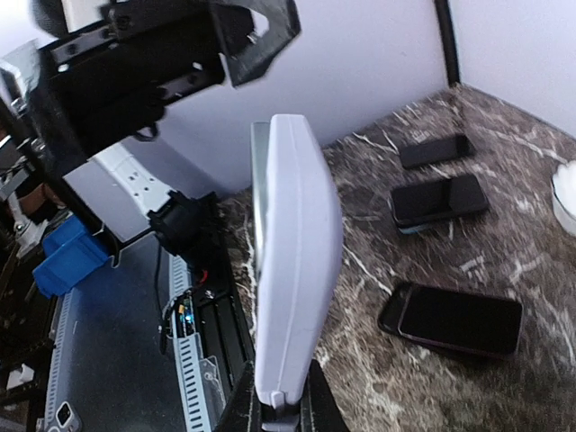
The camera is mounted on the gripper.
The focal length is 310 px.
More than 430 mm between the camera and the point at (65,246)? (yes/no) yes
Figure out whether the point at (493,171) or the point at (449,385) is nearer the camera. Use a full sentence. Looking at the point at (449,385) and the point at (493,171), the camera sits closer to the point at (449,385).
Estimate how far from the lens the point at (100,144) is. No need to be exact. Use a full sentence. The z-distance from the camera to the point at (100,144) is 139 mm.
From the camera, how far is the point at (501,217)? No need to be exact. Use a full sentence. The camera is separated from the point at (501,217) by 380 mm.
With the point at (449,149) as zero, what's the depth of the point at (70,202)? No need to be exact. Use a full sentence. From the viewpoint, the point at (70,202) is farther than the point at (449,149) by approximately 85 mm.
